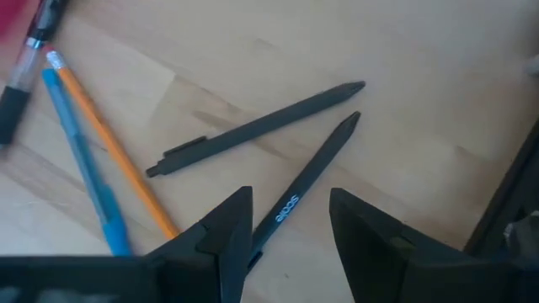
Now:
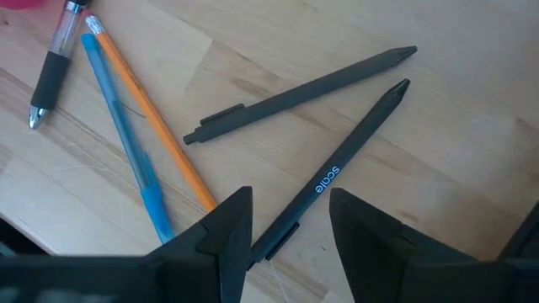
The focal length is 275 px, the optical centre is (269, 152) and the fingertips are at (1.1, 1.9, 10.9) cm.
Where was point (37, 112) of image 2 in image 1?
out of view
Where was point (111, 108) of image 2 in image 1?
[72, 141]
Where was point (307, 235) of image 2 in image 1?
[269, 264]
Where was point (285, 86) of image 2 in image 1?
[247, 118]
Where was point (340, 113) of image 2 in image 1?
[298, 143]
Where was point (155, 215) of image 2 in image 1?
[117, 248]
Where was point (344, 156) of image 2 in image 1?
[303, 185]
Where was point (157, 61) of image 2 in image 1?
[120, 95]
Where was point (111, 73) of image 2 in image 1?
[72, 107]
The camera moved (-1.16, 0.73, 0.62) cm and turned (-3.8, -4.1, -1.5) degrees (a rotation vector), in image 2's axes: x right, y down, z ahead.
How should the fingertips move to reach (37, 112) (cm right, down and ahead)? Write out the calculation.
In image 1: out of view, so can't triangulate
Estimated depth ≈ 18.8 cm
Right of the camera ≈ -16.1 cm
Down from the camera ≈ -2.8 cm
From the fingertips = (right, down, depth) - fingertips = (-16.1, -2.8, 18.8) - (1.1, 1.9, 10.9) = (-17.2, -4.7, 7.9) cm
Would closing now pinch that exact spot? no
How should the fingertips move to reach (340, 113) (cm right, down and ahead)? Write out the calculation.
In image 1: (298, 143)
Lens distortion: small
With the camera's turn undone = (298, 143) rotated by (3.8, 4.1, 1.5) degrees = (319, 126)
Disparity in x = 319 - 340 = -21 px
Pixels from centre = 319 - 269 = 50 px
Depth = (focal length * move right - pixels from centre * move ahead) / disparity = (275 * (-1.16) - 50 * 0.62) / (-21) = (-319 - 31) / (-21) = -350 / (-21) = 16.7 cm
Right of the camera = (x - centre x) * depth / focal length = (340 - 269) * 16.7 / 275 = 4.3 cm
Down from the camera = (y - centre y) * depth / focal length = (113 - 152) * 16.7 / 275 = -2.4 cm
From the fingertips = (right, down, depth) - fingertips = (4.3, -2.4, 16.7) - (1.1, 1.9, 10.9) = (3.2, -4.3, 5.8) cm
Would closing now pinch that exact spot? no
